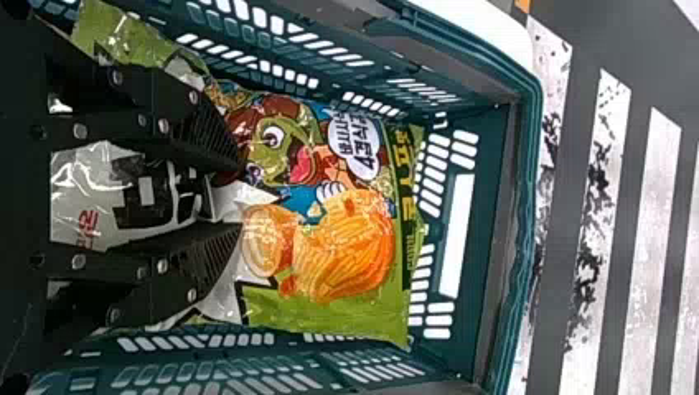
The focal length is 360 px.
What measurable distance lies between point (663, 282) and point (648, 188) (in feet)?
2.560

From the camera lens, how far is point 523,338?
176.6cm

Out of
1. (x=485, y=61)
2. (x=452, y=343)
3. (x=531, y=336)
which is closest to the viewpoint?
(x=485, y=61)

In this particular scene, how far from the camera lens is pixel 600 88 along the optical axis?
2.073 metres

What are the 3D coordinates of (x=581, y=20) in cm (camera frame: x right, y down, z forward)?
(126.4, -96.1, 193.4)

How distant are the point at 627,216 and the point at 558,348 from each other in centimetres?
104.0

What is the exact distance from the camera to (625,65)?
2.214 metres

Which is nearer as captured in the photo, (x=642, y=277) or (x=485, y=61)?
(x=485, y=61)

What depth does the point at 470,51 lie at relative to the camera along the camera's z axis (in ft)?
0.641

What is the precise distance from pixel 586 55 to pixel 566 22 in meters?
0.249

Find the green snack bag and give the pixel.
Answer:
(355, 246)

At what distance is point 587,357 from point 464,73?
2549 millimetres

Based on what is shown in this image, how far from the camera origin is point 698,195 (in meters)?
2.959

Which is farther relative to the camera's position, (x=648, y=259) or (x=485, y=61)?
(x=648, y=259)

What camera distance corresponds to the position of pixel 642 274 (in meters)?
2.461

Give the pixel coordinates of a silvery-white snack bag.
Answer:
(86, 190)

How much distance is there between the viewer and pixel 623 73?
2.210m

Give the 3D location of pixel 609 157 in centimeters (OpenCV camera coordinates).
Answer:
(157.4, -23.5, 215.0)

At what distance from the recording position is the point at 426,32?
0.183 meters
